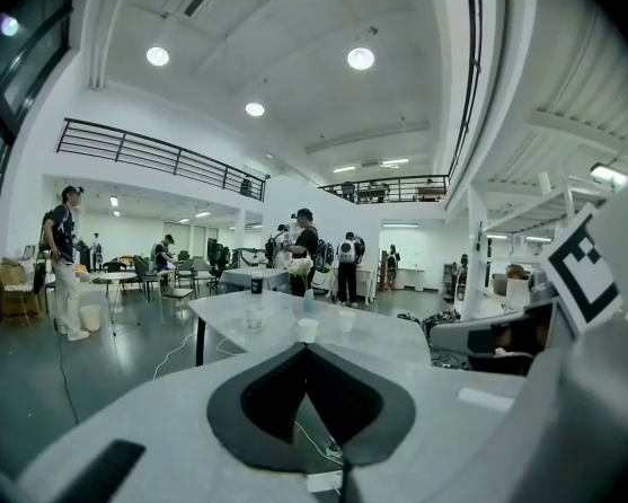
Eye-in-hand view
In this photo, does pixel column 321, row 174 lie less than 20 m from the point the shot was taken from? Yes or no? yes
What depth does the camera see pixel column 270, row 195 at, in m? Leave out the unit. 5.56
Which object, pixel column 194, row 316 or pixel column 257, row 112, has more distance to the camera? pixel column 257, row 112
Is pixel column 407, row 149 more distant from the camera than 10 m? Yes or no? no
